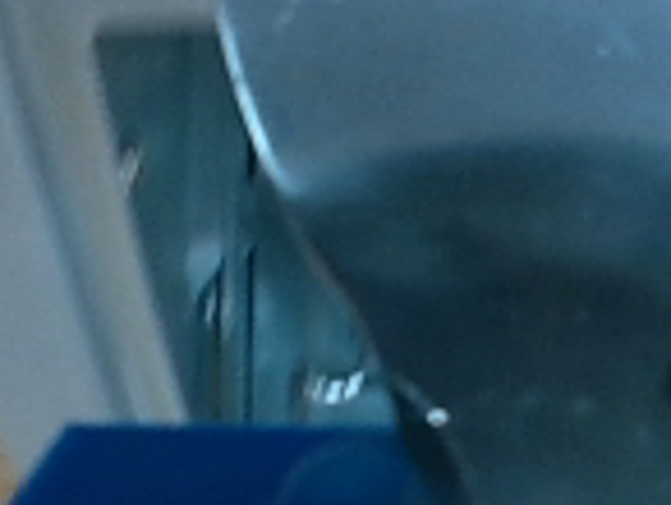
> Out of the spot at pixel (130, 11) and the spot at pixel (43, 300), which one is the farther away?
A) the spot at pixel (130, 11) B) the spot at pixel (43, 300)
B
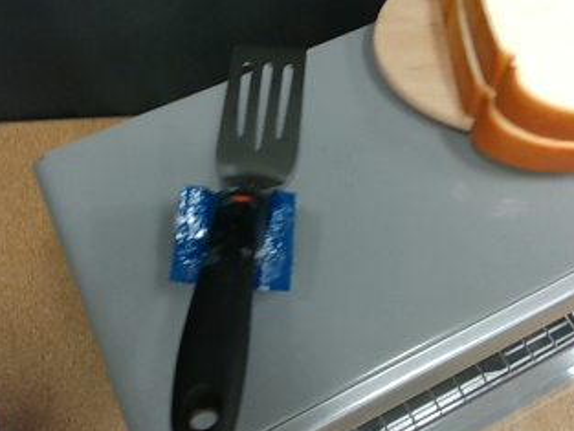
> Out of the spot at pixel (4, 136) and the spot at pixel (164, 30), which one is the farther away?
A) the spot at pixel (4, 136) B) the spot at pixel (164, 30)
A
